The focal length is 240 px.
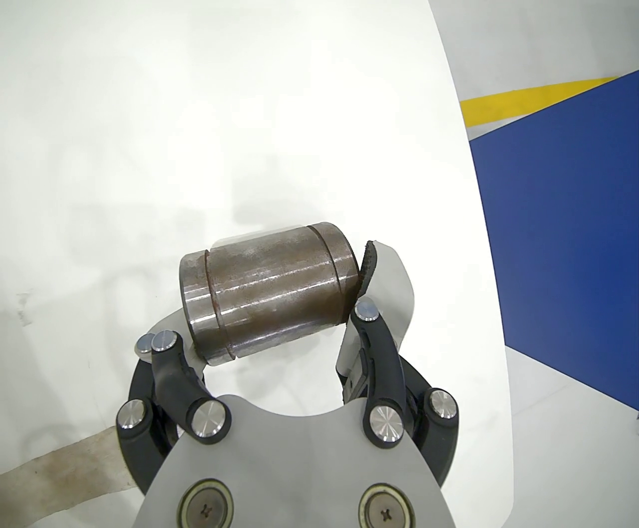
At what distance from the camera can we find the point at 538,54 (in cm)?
84.4

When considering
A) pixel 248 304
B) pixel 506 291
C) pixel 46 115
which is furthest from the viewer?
pixel 506 291

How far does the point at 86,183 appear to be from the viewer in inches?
4.96

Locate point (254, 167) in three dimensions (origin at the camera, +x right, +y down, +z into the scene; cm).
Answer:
(-2.7, -5.1, 13.5)

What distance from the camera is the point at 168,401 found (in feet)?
0.220

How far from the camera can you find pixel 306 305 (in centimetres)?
10.2

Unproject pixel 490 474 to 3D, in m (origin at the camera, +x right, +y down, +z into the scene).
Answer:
(0.168, 0.189, 0.189)

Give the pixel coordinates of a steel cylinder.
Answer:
(267, 279)

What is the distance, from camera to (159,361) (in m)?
0.077

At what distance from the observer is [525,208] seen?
49.5 centimetres

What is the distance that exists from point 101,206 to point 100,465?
0.169 m

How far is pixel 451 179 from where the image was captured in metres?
0.150

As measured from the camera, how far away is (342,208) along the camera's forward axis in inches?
5.67

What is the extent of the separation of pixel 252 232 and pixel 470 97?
1.124m

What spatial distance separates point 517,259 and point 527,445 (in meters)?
1.155

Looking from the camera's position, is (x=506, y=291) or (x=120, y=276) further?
(x=506, y=291)

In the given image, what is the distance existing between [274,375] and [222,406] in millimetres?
100
